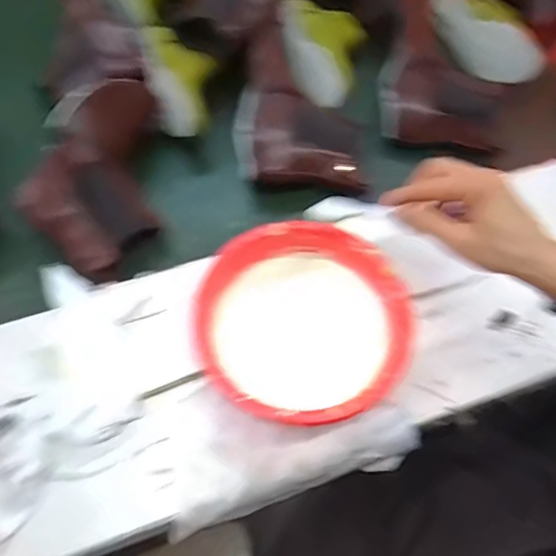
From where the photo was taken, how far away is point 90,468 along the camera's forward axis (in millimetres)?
418

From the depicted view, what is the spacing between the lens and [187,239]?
591 millimetres

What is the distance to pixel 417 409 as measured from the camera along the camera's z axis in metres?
0.446

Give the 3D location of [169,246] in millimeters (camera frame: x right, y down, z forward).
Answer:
(-134, -38, 576)

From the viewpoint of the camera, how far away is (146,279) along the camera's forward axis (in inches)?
20.47

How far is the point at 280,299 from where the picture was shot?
0.460 meters

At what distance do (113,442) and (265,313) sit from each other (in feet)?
0.597

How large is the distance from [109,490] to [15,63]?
0.618 metres

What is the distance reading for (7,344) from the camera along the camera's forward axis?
0.461 meters

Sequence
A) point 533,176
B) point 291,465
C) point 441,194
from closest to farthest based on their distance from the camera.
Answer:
point 441,194, point 291,465, point 533,176

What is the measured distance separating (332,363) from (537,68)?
537mm

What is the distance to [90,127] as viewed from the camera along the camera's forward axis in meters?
0.531

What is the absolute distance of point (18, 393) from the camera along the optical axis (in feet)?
1.412

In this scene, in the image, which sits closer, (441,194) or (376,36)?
(441,194)

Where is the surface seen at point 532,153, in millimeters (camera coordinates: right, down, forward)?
(346, -169, 634)

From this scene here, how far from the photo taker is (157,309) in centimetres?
49.5

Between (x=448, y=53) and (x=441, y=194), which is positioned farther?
(x=448, y=53)

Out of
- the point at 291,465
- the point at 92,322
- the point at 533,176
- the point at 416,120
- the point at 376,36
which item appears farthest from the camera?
the point at 376,36

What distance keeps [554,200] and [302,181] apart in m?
0.305

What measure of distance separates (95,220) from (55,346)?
155mm

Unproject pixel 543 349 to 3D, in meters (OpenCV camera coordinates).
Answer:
(0.275, 0.074, 0.483)

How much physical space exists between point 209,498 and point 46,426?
0.521ft

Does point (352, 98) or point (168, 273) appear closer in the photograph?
point (168, 273)
